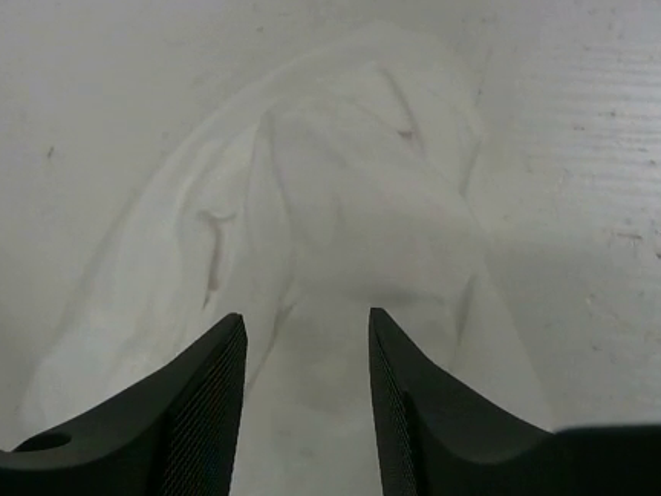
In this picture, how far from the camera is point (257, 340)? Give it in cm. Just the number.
21.6

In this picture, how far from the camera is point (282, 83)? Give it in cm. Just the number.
20.8

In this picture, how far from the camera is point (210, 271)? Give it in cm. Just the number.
22.3

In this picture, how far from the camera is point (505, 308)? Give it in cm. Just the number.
18.2

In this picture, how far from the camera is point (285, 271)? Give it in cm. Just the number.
21.1

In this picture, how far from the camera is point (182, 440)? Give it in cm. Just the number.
8.6

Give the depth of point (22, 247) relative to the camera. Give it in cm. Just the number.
26.1

